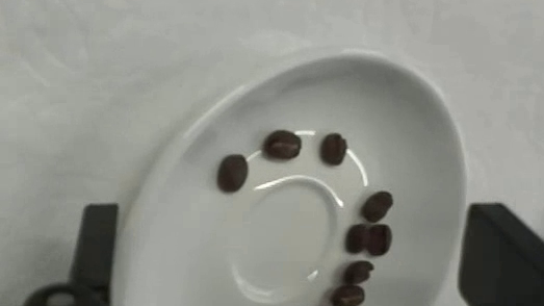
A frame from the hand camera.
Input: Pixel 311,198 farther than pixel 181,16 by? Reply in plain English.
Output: Around 1.4 inches, I think.
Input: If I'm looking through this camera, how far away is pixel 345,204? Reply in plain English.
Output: Somewhere near 8.9 inches.
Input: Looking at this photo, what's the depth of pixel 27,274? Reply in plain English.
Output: Looks like 7.1 inches.
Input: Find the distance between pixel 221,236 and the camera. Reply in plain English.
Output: 8.0 inches.
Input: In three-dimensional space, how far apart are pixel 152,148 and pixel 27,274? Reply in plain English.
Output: 1.7 inches
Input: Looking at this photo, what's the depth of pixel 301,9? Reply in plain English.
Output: Approximately 8.0 inches.
